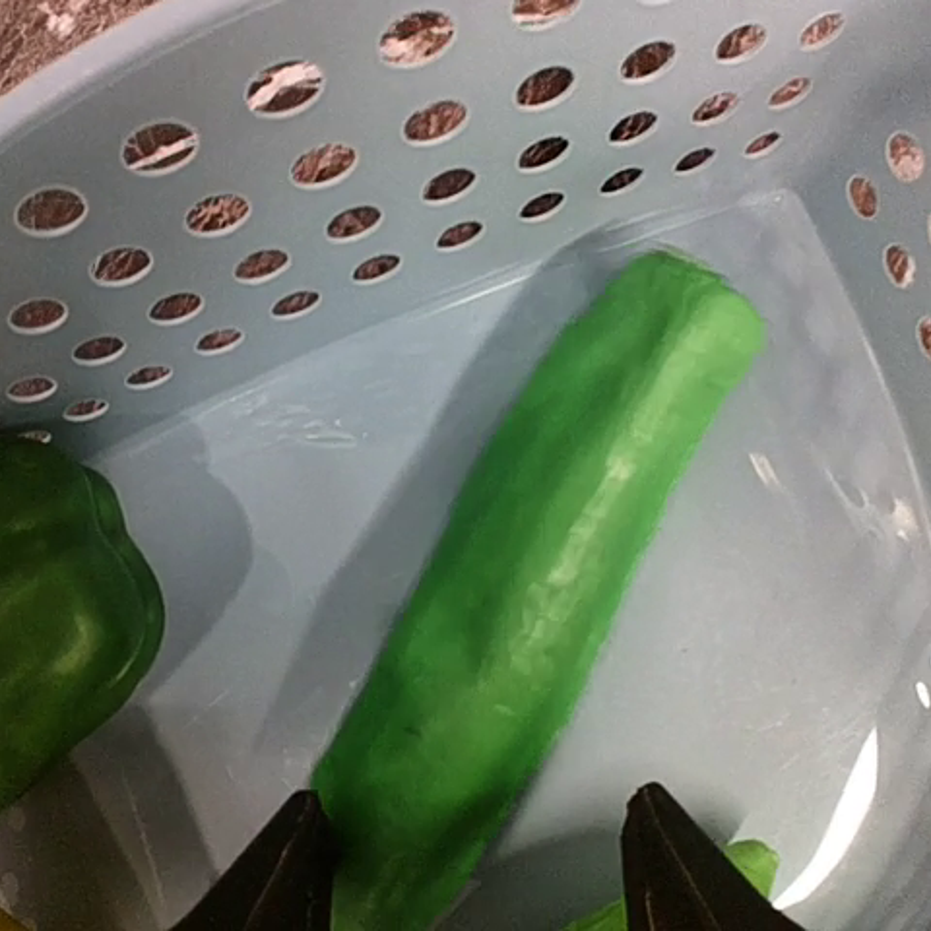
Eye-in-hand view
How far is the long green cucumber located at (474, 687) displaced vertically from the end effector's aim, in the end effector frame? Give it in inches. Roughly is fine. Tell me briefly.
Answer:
Estimate: 1in up.
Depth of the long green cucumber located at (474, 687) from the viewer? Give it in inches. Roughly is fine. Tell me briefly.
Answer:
Roughly 3in from the viewpoint.
